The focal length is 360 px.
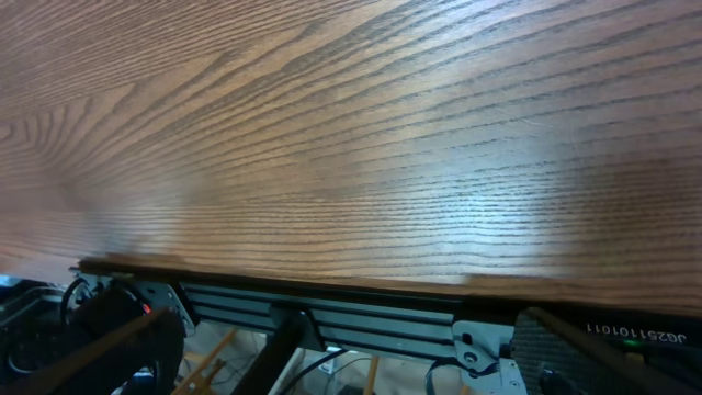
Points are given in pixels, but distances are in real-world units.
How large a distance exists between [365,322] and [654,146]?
22.5 cm

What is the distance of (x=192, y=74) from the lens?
26.9 cm

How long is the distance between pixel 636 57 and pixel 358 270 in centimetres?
22.3

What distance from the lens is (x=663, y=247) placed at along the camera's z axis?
7.54 inches

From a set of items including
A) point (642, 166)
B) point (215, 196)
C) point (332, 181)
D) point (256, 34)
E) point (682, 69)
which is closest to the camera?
point (682, 69)

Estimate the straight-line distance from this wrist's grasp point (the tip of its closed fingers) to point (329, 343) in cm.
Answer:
25.9

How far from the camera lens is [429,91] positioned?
0.204 meters

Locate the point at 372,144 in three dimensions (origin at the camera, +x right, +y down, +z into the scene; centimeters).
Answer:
(1.6, -3.4, 23.5)

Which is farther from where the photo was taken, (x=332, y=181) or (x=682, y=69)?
(x=332, y=181)

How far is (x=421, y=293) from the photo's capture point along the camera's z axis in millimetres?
281

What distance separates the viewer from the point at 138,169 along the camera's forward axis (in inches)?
14.09

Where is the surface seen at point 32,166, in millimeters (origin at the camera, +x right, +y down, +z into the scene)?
(-403, -38, 450)

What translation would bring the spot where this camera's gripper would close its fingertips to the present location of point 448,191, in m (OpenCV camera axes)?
(0.065, -0.038, 0.134)

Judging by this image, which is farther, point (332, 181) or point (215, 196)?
point (215, 196)

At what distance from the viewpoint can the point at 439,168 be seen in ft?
0.735

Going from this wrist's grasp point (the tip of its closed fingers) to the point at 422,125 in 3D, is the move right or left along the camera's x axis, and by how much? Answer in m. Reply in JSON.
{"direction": "right", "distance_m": 0.045}

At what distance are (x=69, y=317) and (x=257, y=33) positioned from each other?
0.368 metres

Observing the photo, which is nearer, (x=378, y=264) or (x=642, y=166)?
(x=642, y=166)

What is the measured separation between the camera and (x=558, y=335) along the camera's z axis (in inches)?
3.00

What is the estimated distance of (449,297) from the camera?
0.257 meters

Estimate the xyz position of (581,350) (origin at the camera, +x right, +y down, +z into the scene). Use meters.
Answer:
(0.046, 0.030, 0.069)

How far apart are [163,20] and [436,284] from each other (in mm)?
270

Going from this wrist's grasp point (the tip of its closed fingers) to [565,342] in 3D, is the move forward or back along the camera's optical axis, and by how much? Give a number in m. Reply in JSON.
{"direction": "back", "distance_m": 0.021}

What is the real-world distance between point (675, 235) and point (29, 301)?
384.6 cm

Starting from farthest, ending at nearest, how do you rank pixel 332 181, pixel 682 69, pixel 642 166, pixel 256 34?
1. pixel 332 181
2. pixel 256 34
3. pixel 642 166
4. pixel 682 69

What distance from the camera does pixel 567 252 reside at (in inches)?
8.49

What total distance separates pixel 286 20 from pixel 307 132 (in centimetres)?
7.2
